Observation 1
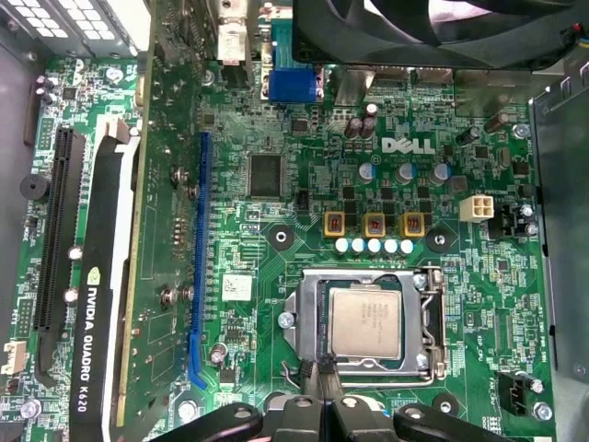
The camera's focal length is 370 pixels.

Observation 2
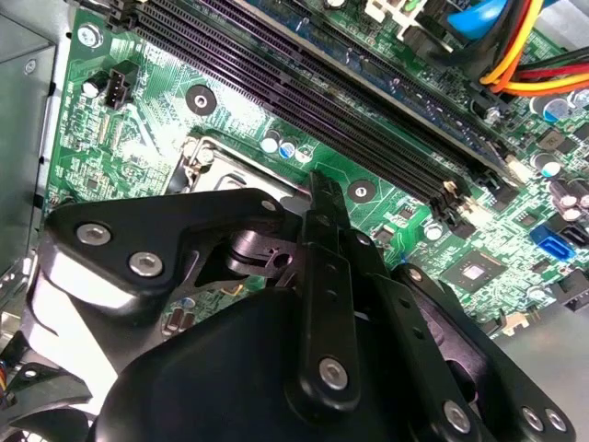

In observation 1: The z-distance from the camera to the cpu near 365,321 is 6.3 inches.
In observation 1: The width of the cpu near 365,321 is 1.2 inches.
